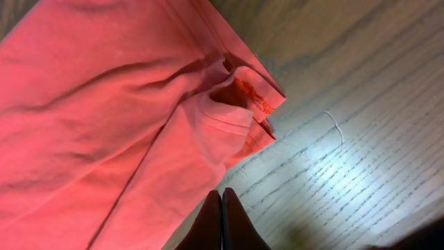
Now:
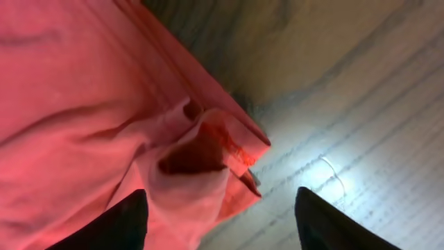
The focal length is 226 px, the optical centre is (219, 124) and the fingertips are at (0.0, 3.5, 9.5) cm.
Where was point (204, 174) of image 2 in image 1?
[238, 107]
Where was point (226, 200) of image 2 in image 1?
[247, 141]
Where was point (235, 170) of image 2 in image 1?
[256, 117]
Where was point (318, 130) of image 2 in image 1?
[324, 89]
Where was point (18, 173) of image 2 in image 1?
[85, 114]
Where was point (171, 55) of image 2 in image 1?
[213, 25]
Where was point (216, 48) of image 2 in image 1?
[248, 20]
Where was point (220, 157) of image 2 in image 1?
[245, 106]
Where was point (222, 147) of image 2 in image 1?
[247, 98]
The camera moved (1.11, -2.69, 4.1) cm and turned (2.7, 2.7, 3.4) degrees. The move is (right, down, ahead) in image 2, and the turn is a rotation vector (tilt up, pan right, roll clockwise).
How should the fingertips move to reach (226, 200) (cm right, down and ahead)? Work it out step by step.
In image 1: (247, 141)
Lens distortion: small
Without the rotation = (247, 141) rotated by (-2.7, -2.7, -3.4) degrees = (238, 150)
Disparity in y = 150 - 200 = -50 px
Pixels from centre = 150 - 124 = 26 px
Depth = (focal length * move down - pixels from centre * move ahead) / disparity = (226 * (-2.69) - 26 * 4.1) / (-50) = (-607.94 - 106.6) / (-50) = -714.54 / (-50) = 14.3 cm
Right of the camera = (x - centre x) * depth / focal length = (226 - 219) * 14.3 / 226 = 0.4 cm
Down from the camera = (y - centre y) * depth / focal length = (200 - 124) * 14.3 / 226 = 4.8 cm
Offset = (right, down, depth) - fingertips = (0.4, 4.8, 14.3) - (0.0, 3.5, 9.5) = (0.4, 1.3, 4.8) cm
Between the fingers? no
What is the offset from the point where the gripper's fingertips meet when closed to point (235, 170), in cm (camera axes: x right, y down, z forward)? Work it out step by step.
In image 1: (256, 117)
Lens distortion: small
Without the rotation = (256, 117) rotated by (-2.7, -2.7, -3.4) degrees = (245, 126)
Disparity in y = 126 - 170 = -44 px
Pixels from centre = 126 - 124 = 2 px
Depth = (focal length * move down - pixels from centre * move ahead) / disparity = (226 * (-2.69) - 2 * 4.1) / (-44) = (-607.94 - 8.2) / (-44) = -616.14 / (-44) = 14.0 cm
Right of the camera = (x - centre x) * depth / focal length = (235 - 219) * 14.0 / 226 = 1.0 cm
Down from the camera = (y - centre y) * depth / focal length = (170 - 124) * 14.0 / 226 = 2.8 cm
Offset = (right, down, depth) - fingertips = (1.0, 2.8, 14.0) - (0.0, 3.5, 9.5) = (1.0, -0.7, 4.5) cm
Between the fingers? no
